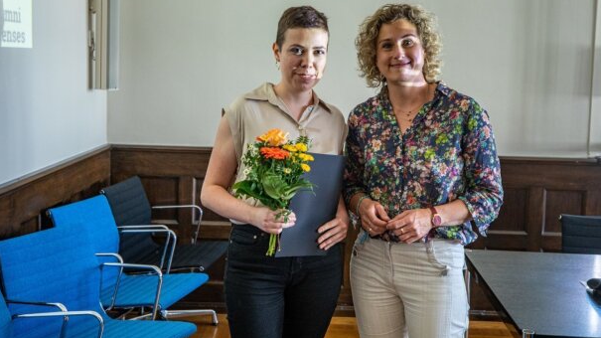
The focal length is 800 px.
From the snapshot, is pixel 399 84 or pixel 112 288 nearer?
pixel 399 84

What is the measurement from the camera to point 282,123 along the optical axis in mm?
2534

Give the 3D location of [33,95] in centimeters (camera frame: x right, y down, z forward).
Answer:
(-126, -34, 380)

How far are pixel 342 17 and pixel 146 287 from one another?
7.12 ft

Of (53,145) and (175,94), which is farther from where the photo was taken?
(175,94)

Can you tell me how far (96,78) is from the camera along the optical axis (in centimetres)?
472

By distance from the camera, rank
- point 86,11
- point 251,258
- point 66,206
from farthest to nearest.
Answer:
1. point 86,11
2. point 66,206
3. point 251,258

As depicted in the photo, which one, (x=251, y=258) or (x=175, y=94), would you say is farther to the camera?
(x=175, y=94)

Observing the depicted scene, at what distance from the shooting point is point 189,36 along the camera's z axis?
5186 millimetres

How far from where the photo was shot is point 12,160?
11.7 ft

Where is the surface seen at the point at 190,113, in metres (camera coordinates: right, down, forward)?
(-0.72, -0.36, 5.26)

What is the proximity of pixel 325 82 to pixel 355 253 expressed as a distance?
2.72 m

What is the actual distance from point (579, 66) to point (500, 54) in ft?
1.69

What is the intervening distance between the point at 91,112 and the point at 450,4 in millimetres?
2356

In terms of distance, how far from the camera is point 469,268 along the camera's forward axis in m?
3.21

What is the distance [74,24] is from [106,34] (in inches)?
13.7

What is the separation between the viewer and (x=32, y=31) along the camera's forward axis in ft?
12.3

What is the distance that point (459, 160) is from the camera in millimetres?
2538

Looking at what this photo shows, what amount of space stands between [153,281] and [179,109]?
1.42 m

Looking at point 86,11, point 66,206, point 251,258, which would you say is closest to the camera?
point 251,258

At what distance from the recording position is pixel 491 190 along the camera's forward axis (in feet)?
8.28

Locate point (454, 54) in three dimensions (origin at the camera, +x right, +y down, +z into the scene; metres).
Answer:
(1.00, -0.75, 5.20)

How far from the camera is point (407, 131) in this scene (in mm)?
2554
